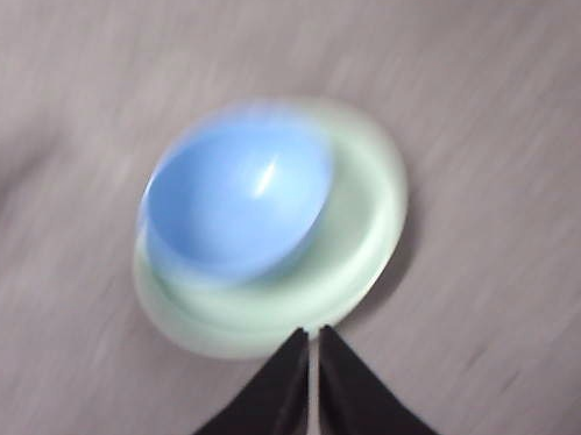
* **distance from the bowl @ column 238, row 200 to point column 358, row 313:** 0.137 m
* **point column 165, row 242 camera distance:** 0.376 m
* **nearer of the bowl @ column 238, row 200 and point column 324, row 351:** point column 324, row 351
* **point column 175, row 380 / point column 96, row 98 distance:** 0.320 m
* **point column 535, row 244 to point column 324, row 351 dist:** 0.304 m
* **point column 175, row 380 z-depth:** 0.361 m
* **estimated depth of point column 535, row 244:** 0.363 m
